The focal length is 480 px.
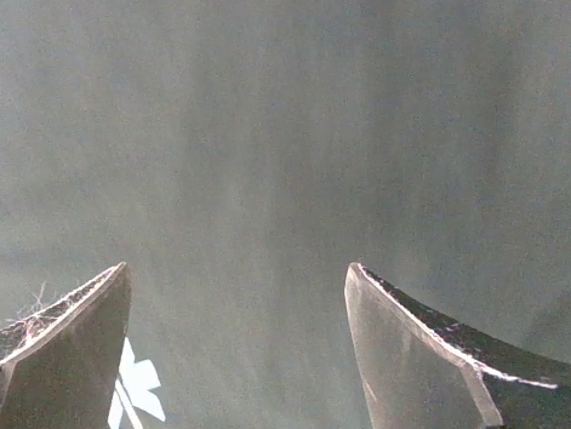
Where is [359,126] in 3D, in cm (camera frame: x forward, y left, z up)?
(19.4, -2.9, 3.5)

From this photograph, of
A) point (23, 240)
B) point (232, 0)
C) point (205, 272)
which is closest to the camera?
point (232, 0)

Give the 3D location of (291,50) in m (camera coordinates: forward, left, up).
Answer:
(0.196, -0.002, 0.068)

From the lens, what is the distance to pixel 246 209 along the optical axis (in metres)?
0.213

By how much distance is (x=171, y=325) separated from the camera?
0.234 m

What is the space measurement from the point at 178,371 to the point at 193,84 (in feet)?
0.466

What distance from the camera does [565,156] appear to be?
0.581 feet

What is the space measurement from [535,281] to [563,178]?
0.130 feet

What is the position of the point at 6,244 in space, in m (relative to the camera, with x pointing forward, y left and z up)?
(0.256, 0.159, -0.017)

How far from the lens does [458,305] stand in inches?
7.69

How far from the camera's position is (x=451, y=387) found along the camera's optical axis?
0.078 m

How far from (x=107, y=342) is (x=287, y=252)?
0.104 meters

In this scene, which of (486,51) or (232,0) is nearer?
(486,51)

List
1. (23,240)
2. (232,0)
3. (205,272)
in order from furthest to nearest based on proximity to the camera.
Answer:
(23,240) → (205,272) → (232,0)

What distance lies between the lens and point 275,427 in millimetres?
228

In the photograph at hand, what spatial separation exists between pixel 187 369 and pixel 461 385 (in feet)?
0.611

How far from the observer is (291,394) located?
0.730ft

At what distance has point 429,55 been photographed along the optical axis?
0.183 m

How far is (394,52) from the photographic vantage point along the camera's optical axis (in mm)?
186

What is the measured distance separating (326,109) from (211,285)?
9.7 centimetres

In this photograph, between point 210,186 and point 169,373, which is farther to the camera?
point 169,373

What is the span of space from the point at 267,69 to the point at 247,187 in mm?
51

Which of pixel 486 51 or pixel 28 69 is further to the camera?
pixel 28 69
